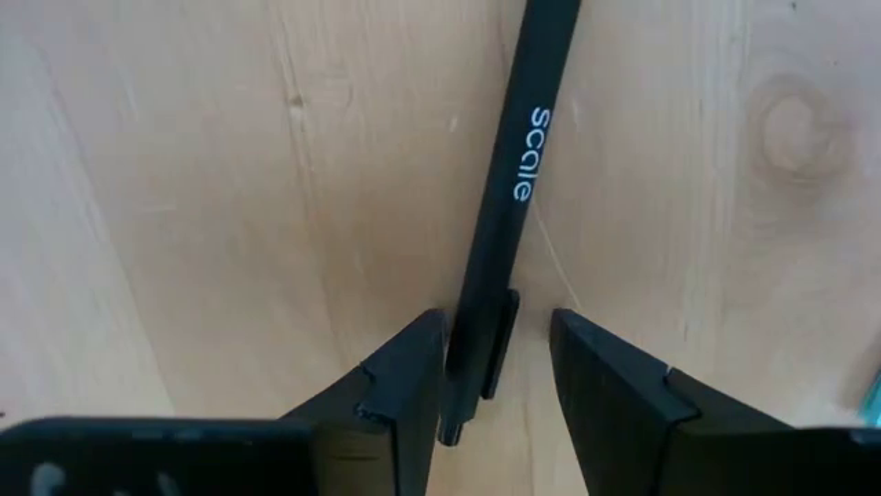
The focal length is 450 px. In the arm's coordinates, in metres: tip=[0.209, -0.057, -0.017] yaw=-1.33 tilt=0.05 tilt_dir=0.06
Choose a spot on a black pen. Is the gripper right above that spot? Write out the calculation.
Black pen: at (503, 236)
Where the gripper would land: (485, 330)
Offset right in the image ≈ 0.003 m
Offset up in the image ≈ 0.027 m
Image right, in the arm's axes = (cos(yaw), sin(yaw)) = (cos(-1.33), sin(-1.33)) = (0.238, -0.971)
Image up, in the arm's axes = (-sin(yaw), cos(yaw)) = (0.971, 0.238)
Move = offset right × image right + offset up × image up = 0.003 × (0.238, -0.971) + 0.027 × (0.971, 0.238) = (0.027, 0.004) m
Target = tip + move = (0.209, -0.057) + (0.027, 0.004) = (0.236, -0.053) m
Length of the move = √(0.027² + 0.004²) = 0.027 m
Lined up (within 0.02 m)? 0.027 ≥ 0.02, so no
